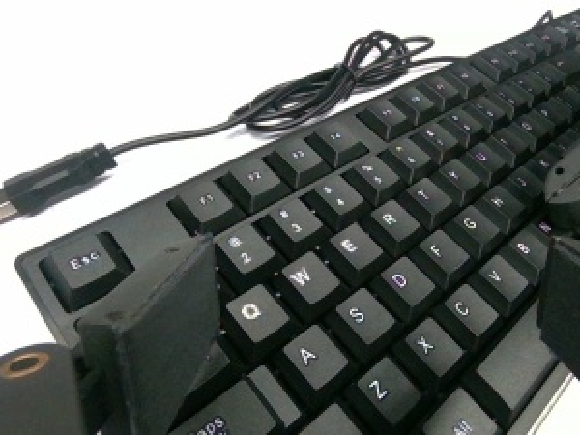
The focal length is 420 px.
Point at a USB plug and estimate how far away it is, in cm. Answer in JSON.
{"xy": [33, 188], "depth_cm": 13.8}
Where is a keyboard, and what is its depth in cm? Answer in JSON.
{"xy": [383, 362], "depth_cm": 11.3}
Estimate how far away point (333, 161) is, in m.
0.156
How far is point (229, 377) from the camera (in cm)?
10.5
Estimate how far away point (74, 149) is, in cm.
16.2
